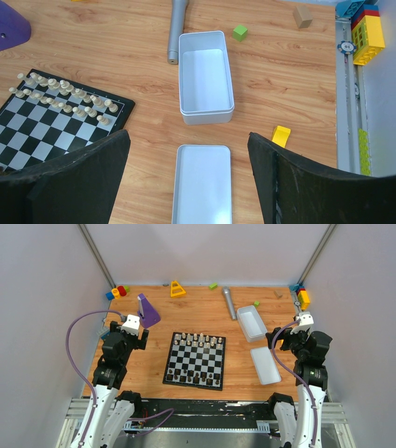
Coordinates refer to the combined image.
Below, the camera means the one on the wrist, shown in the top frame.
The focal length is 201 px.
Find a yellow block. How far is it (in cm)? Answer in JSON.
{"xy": [280, 135], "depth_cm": 37.2}
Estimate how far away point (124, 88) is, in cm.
45.8
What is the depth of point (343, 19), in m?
0.519
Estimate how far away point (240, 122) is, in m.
0.408
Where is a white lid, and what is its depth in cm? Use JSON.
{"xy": [203, 184], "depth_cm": 36.4}
